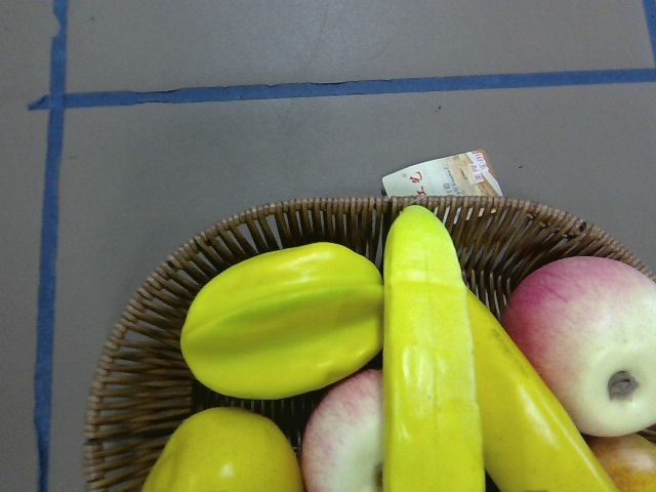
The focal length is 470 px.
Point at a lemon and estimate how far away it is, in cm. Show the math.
Pixel: (223, 450)
Opposite edges: (164, 449), (292, 449)
Size in the image = 292 - 164 = 128 px
Physical size ≈ 5.9 cm
Depth = focal length * physical size / size in the image = 470 * 5.9 / 128 = 21.7 cm
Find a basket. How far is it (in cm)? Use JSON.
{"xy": [145, 388], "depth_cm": 24.6}
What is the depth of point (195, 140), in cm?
29.8
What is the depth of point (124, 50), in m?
0.306
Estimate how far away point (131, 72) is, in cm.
30.4
